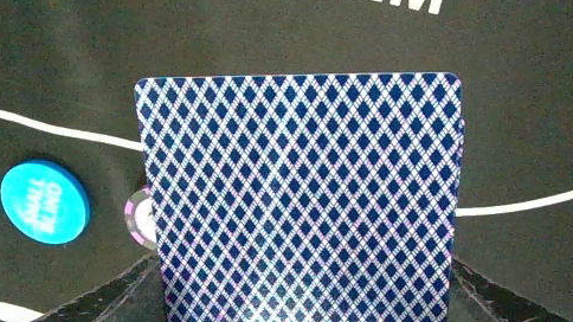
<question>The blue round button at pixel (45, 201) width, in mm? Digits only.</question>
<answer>50</answer>
